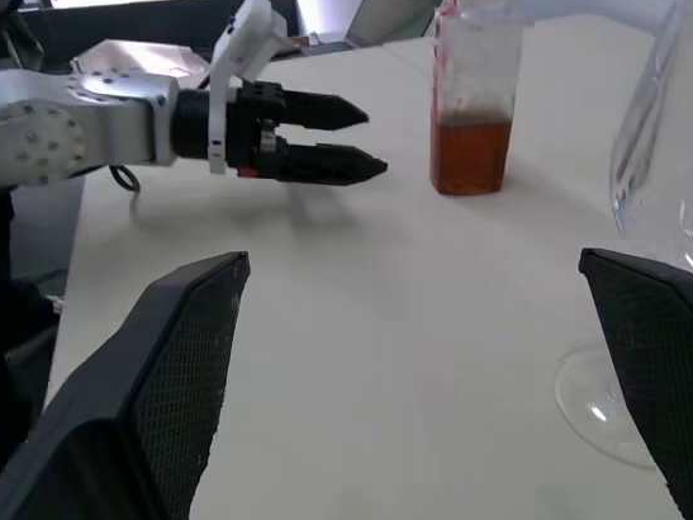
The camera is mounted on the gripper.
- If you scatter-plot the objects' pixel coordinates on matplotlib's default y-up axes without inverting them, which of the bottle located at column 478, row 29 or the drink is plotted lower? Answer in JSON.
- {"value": "the bottle"}
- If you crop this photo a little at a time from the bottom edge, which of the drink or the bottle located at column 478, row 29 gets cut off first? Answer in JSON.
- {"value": "the drink"}
